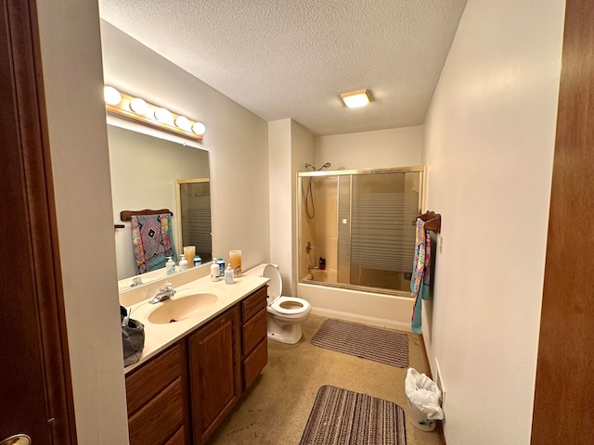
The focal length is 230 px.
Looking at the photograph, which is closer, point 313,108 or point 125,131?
point 125,131

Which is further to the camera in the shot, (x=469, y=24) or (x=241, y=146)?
(x=241, y=146)

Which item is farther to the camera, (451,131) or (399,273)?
(399,273)

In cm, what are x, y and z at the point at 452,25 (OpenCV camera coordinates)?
(93, -118, 139)

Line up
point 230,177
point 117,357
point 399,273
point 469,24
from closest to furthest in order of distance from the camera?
point 117,357
point 469,24
point 230,177
point 399,273

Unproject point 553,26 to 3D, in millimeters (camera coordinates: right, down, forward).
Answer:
(606, -463, 549)

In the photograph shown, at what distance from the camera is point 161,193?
174 cm

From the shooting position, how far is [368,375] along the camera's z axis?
2.01 meters

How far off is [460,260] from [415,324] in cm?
113

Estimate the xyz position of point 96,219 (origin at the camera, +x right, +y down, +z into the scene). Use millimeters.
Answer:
(-592, -10, 686)

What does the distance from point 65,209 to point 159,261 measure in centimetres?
126

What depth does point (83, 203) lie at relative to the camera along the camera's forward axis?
0.65 m

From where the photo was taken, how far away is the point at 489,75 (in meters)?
0.91

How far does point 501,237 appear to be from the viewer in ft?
2.58

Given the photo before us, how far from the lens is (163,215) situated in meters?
1.78

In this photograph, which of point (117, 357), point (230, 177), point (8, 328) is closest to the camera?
point (8, 328)

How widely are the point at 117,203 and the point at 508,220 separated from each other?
1.92 m

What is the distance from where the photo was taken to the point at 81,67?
0.63 meters

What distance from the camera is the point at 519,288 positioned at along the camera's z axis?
668 millimetres

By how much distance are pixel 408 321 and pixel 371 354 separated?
75 cm

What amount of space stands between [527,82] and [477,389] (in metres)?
1.11

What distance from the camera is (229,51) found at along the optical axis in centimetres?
163

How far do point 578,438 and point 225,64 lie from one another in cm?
233
